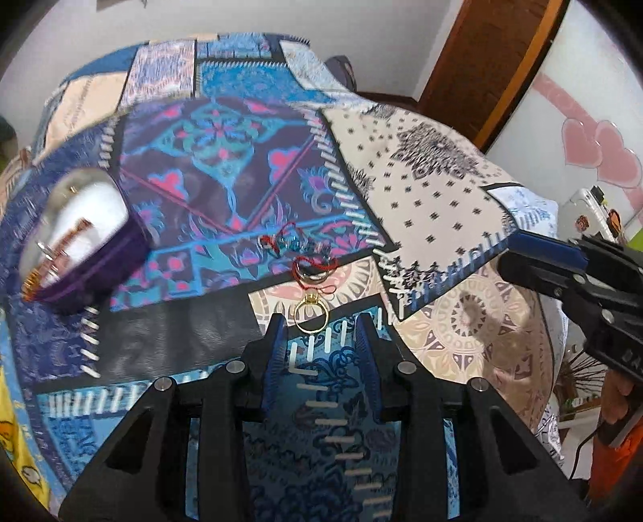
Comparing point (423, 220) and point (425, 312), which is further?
point (423, 220)

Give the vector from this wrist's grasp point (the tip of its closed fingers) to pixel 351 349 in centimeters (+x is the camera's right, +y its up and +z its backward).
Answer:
(1.5, -1.3, 0.7)

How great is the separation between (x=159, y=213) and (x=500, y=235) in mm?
247

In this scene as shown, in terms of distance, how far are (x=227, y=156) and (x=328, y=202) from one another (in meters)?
0.088

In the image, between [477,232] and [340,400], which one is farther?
[477,232]

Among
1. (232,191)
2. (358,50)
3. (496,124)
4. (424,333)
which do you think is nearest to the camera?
(424,333)

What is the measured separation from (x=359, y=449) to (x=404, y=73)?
221.7 centimetres

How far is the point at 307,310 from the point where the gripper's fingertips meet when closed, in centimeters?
1.2

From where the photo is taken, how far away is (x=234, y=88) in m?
0.377

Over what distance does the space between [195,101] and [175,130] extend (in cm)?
5.7

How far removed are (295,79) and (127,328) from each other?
573 millimetres

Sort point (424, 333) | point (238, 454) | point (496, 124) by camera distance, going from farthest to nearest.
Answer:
point (496, 124)
point (424, 333)
point (238, 454)

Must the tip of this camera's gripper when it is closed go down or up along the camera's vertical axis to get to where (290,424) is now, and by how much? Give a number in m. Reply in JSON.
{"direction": "down", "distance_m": 0.042}

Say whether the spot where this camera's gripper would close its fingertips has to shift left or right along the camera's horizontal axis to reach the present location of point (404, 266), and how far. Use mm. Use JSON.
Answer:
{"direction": "right", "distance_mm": 58}

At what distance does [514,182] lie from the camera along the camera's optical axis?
8.34 inches

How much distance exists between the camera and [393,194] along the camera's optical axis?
20.6cm

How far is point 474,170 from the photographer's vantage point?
0.203m

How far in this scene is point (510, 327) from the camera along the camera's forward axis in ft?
0.440

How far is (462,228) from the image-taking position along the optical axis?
0.539 ft

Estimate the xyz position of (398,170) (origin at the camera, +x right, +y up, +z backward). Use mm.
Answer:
(72, 84, -219)

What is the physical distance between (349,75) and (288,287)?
1.534 m

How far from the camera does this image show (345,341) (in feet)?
0.414

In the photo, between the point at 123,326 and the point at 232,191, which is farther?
the point at 232,191

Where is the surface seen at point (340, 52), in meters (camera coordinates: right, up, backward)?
(0.113, 1.331, -1.178)

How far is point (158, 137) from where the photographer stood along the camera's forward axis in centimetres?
15.5

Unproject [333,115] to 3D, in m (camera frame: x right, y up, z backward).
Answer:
(0.011, 0.149, -0.225)

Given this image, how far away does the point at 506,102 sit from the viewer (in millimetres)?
674
